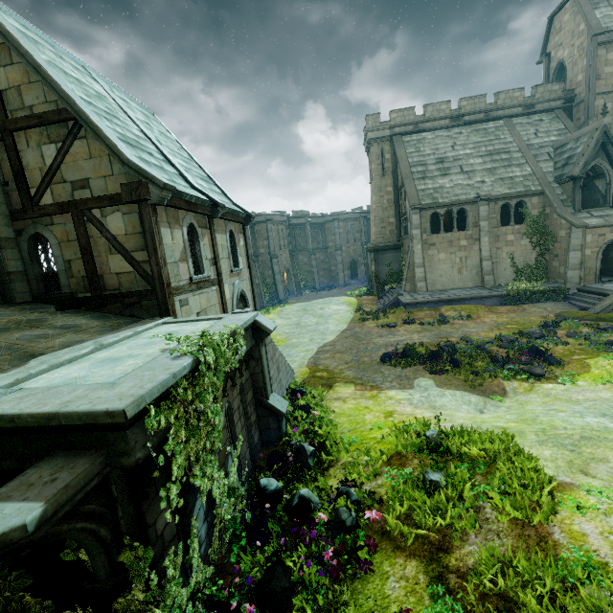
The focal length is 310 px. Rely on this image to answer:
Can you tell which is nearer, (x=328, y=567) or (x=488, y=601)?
(x=488, y=601)

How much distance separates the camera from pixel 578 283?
1972 cm

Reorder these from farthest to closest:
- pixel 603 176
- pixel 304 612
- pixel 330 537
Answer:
pixel 603 176
pixel 330 537
pixel 304 612

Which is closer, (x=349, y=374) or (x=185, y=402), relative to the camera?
(x=185, y=402)

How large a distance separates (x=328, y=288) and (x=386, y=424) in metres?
34.8

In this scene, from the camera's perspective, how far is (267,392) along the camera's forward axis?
870cm

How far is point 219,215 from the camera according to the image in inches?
501

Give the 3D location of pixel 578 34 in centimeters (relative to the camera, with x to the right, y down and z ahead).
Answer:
(2210, -2210, 2486)

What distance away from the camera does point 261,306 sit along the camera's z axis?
32875mm

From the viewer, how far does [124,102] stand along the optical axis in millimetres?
12914

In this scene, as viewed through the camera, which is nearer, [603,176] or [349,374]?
[349,374]

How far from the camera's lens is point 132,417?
11.8ft

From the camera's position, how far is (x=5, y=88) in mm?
8625

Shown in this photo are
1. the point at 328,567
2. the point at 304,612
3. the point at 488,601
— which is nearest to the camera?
the point at 488,601

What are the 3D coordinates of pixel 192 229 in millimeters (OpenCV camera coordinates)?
(-4198, -2828, 11242)

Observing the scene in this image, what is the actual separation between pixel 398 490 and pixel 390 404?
15.7 ft

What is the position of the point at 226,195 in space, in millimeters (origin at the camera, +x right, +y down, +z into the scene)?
(-4244, -5871, 16266)

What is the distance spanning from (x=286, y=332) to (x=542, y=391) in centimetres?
1442

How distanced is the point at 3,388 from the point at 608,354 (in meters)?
17.4

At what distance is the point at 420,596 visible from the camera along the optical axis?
4.13 m

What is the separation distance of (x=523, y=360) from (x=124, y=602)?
45.7 feet

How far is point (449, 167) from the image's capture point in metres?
25.2

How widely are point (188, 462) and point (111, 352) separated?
2939mm
